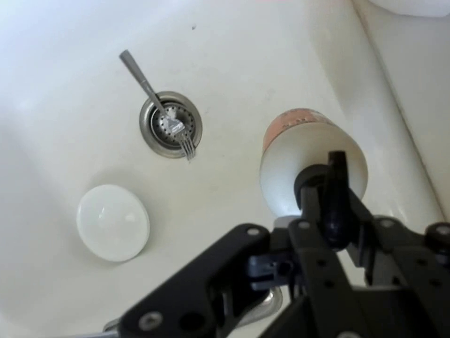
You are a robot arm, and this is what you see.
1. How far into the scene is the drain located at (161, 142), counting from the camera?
~59.9 centimeters.
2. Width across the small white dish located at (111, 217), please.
~13.7 centimeters.
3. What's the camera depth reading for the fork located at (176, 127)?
~58.6 centimeters.
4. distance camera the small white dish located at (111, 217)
~60.2 centimeters.
